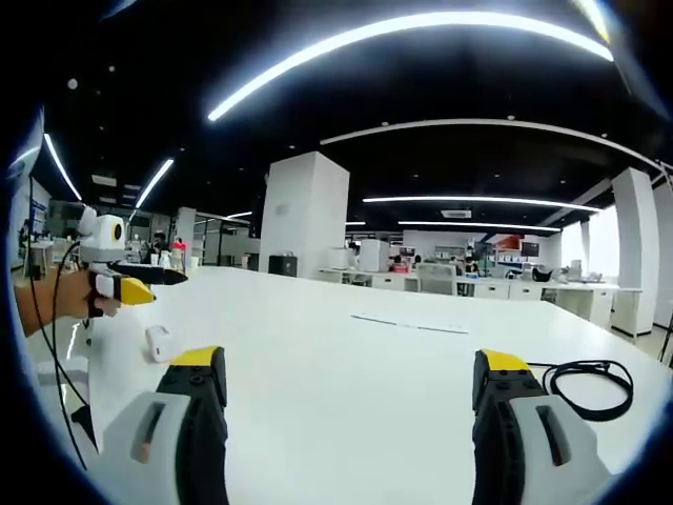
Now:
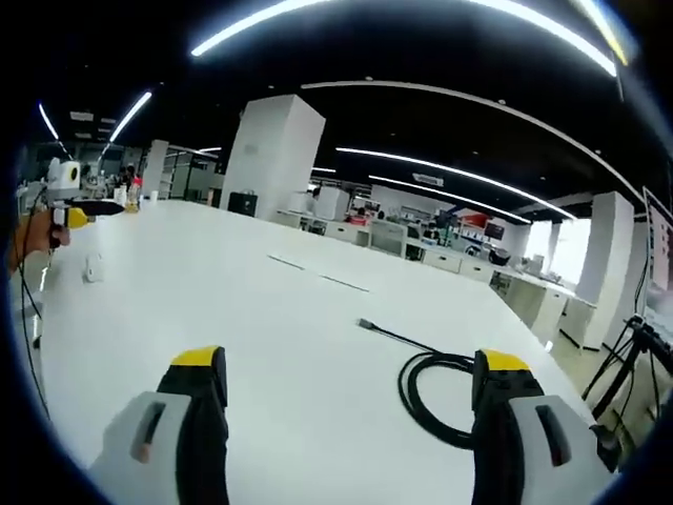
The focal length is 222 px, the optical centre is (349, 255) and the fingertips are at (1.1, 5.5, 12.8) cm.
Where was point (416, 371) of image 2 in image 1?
[555, 383]
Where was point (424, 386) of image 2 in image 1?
[563, 392]
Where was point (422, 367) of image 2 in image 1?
[555, 378]
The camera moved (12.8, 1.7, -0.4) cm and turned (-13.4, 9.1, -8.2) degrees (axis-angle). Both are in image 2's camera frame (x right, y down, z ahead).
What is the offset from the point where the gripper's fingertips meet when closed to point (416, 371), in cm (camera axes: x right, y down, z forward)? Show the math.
Match in image 1: (555, 383)
Lens distortion: too large to triangulate
Depth: about 22.0 cm
Right of the camera: about 7.7 cm
Down from the camera: about 13.2 cm
From the fingertips = (right, down, depth) - fingertips = (7.7, 13.2, 22.0) - (1.1, 5.5, 12.8) = (6.6, 7.7, 9.2) cm
Is that point where the fingertips would close? no
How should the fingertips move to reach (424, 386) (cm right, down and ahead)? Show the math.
Match in image 1: (563, 392)
Lens distortion: too large to triangulate
Depth: about 20.5 cm
Right of the camera: about 8.3 cm
Down from the camera: about 14.5 cm
From the fingertips = (right, down, depth) - fingertips = (8.3, 14.5, 20.5) - (1.1, 5.5, 12.8) = (7.2, 9.0, 7.7) cm
Is that point where the fingertips would close? no
